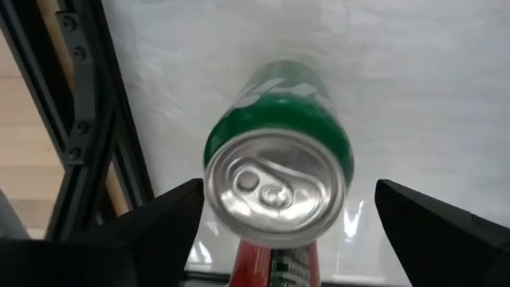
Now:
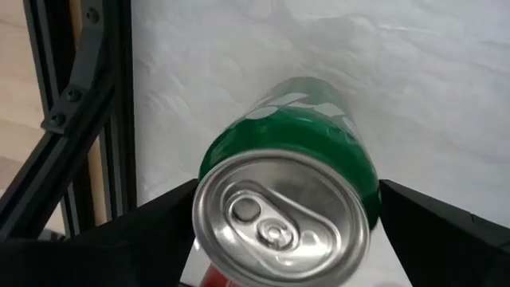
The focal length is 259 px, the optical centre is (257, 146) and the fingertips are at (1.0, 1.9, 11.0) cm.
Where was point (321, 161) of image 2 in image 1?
[300, 133]
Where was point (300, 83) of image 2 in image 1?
[277, 68]
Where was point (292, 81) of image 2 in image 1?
[270, 67]
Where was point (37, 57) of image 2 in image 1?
[38, 103]
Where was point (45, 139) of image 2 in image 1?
[68, 173]
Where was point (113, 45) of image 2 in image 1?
[104, 75]
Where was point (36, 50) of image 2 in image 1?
[36, 98]
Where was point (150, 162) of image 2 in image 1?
[161, 171]
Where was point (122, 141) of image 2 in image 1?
[133, 159]
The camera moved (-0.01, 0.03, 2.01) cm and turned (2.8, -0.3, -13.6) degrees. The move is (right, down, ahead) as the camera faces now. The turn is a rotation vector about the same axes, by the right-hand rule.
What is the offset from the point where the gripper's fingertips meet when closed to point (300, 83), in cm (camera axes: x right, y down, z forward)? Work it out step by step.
Same point in image 1: (277, 68)
Lens distortion: small
With the camera's turn undone = (277, 68) rotated by (-2.8, 0.3, 13.6) degrees = (294, 88)
Parallax in x = 294 - 300 = -6 px, too small to triangulate
Depth by eye ≈ 17.0 cm
Right of the camera = (x - centre x) × depth / focal length = (300 - 257) × 17.0 / 259 = 2.8 cm
Down from the camera = (y - centre y) × depth / focal length = (83 - 146) × 17.0 / 259 = -4.1 cm
Offset = (right, down, depth) - fingertips = (2.8, -4.1, 17.0) - (1.0, 1.9, 11.0) = (1.8, -6.0, 6.0) cm
Between the fingers? no
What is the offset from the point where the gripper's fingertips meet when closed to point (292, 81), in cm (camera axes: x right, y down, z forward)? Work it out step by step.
Same point in image 1: (270, 67)
Lens distortion: small
With the camera's turn undone = (270, 67) rotated by (-2.8, 0.3, 13.6) degrees = (288, 86)
Parallax in y = 86 - 81 = 5 px, too small to triangulate
Depth by eye ≈ 17.4 cm
Right of the camera = (x - centre x) × depth / focal length = (292 - 257) × 17.4 / 259 = 2.4 cm
Down from the camera = (y - centre y) × depth / focal length = (81 - 146) × 17.4 / 259 = -4.4 cm
Offset = (right, down, depth) - fingertips = (2.4, -4.4, 17.4) - (1.0, 1.9, 11.0) = (1.4, -6.3, 6.4) cm
Between the fingers? no
